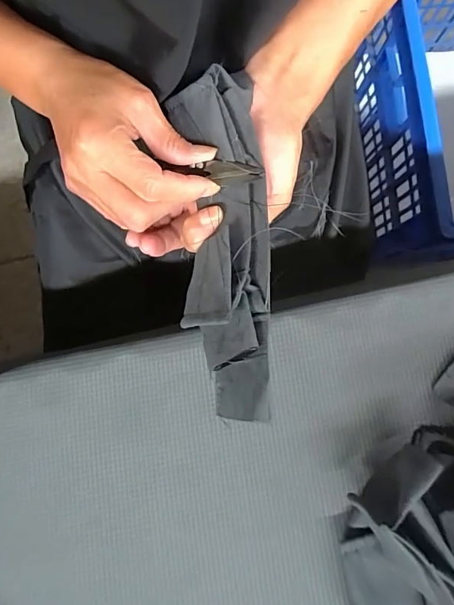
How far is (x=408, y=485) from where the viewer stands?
267 mm

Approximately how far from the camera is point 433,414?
0.320m

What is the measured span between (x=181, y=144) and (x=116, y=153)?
0.149ft

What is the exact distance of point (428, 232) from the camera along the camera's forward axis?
26.60 inches

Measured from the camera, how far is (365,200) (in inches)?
17.02

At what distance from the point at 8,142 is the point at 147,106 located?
1.139 metres

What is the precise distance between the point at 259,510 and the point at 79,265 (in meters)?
0.269

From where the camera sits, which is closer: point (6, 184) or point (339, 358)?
point (339, 358)

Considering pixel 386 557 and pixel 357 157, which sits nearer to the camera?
pixel 386 557

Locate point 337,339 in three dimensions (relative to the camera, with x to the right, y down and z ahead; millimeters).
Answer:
(80, 23, 321)

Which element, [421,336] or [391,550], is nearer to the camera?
[391,550]

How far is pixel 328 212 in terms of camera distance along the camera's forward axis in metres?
0.417

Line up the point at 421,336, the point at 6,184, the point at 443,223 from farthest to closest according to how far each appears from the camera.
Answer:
1. the point at 6,184
2. the point at 443,223
3. the point at 421,336

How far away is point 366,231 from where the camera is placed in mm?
434

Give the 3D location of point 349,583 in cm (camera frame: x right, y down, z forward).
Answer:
(7.6, 16.9, 30.2)

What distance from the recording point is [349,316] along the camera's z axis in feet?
1.054

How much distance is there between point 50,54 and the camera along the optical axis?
0.221 m

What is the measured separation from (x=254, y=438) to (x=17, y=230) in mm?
1100

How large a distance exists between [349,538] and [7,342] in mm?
1096

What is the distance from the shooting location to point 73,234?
0.423 meters

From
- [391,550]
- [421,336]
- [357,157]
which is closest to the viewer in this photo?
[391,550]

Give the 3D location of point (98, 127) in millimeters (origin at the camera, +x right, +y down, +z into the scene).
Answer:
(-65, -89, 201)

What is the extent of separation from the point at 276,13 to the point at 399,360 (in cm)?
24.7
